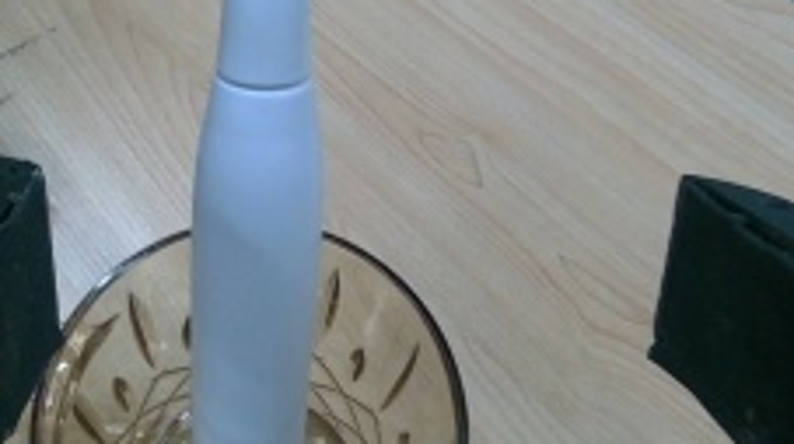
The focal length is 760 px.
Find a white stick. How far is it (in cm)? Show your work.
Location: (260, 180)
Opposite edges: (197, 164), (320, 164)
Size in pixels = 320 − 197 = 123 px
Real size ≈ 2.1 cm
Distance from the camera = focal length × real size / size in pixels = 760 × 2.1 / 123 = 13.0 cm
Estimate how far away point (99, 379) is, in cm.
16.2
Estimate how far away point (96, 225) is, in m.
0.266
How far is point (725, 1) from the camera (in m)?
0.344
